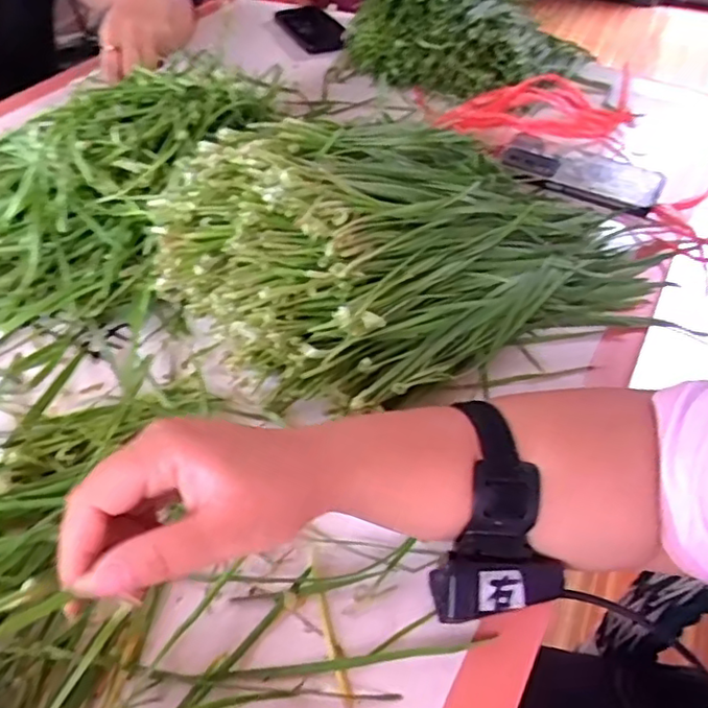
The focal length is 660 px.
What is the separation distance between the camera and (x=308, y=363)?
437 mm

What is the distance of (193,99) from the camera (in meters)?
0.598

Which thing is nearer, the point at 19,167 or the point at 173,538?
the point at 173,538

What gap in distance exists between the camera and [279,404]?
18.68 inches

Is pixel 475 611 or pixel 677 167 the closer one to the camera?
pixel 475 611

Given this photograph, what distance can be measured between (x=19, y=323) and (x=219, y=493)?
31.6cm

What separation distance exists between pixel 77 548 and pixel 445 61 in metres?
0.703

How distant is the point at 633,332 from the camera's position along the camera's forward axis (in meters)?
0.542

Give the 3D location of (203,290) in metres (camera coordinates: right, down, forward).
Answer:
(-0.113, -0.047, 0.492)

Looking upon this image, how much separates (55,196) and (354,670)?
1.425 ft

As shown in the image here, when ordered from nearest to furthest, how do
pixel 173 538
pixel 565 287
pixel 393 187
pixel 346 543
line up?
pixel 173 538 → pixel 346 543 → pixel 393 187 → pixel 565 287

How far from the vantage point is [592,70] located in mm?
844

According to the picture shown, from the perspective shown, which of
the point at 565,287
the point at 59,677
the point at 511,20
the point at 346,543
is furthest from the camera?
the point at 511,20

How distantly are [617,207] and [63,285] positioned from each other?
523mm

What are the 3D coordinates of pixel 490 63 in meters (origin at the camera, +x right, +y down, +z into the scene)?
(0.160, -0.342, 0.773)

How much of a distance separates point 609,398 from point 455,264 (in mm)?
156

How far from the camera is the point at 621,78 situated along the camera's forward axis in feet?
2.715

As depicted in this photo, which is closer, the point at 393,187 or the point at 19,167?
the point at 393,187

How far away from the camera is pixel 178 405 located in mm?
462

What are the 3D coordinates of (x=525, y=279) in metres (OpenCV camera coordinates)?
(0.136, -0.059, 0.522)

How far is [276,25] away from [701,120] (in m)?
0.600

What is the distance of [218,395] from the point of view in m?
0.487

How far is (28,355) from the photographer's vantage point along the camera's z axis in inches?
20.06
